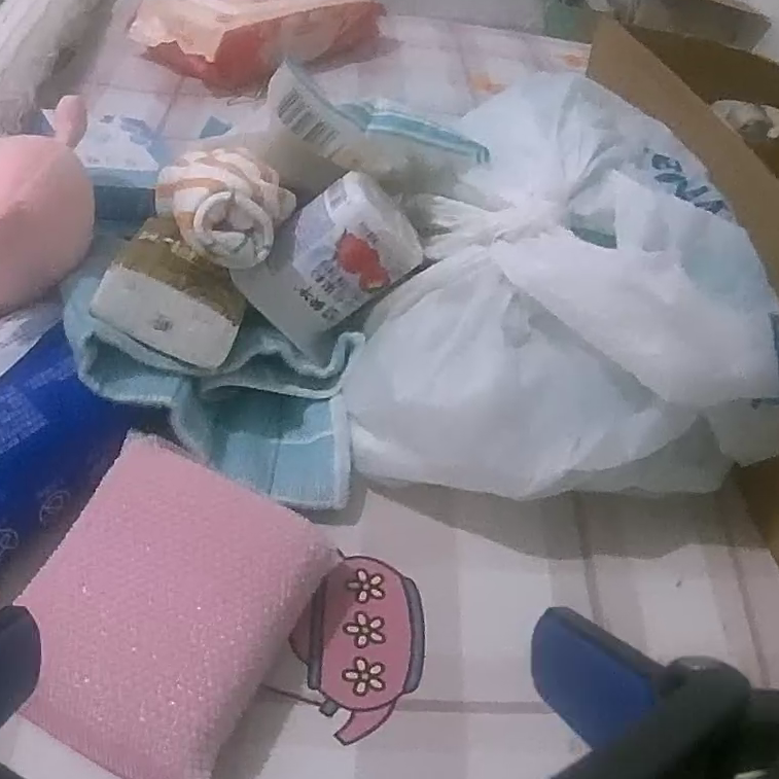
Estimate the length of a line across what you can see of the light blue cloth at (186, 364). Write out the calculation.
True size ≈ 12.2 cm
Opposite edges: (64, 316), (347, 428)
Size in pixels = √((347 − 64)² + (428 − 316)²) = 304 px
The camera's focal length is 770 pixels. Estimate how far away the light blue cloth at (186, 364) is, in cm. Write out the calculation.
Depth = focal length × true size / size in pixels = 770 × 12.2 / 304 = 30.9 cm
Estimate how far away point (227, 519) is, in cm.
26.4
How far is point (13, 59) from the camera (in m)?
0.441
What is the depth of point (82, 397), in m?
0.281
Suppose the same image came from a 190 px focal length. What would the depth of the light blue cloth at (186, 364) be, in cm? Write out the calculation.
Depth = focal length × true size / size in pixels = 190 × 12.2 / 304 = 7.6 cm
